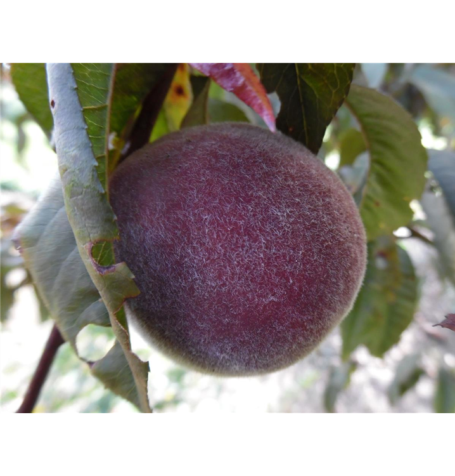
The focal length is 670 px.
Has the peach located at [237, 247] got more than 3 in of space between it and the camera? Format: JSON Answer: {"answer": true}
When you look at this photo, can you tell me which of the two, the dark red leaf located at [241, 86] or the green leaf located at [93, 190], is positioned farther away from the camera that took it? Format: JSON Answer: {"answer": "dark red leaf"}
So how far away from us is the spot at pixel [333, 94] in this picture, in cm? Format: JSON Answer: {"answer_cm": 17.9}
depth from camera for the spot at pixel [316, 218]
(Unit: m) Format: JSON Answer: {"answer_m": 0.168}
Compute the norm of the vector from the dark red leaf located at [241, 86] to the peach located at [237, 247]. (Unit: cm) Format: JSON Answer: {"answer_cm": 4.0}
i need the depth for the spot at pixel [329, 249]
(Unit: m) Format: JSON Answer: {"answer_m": 0.166}
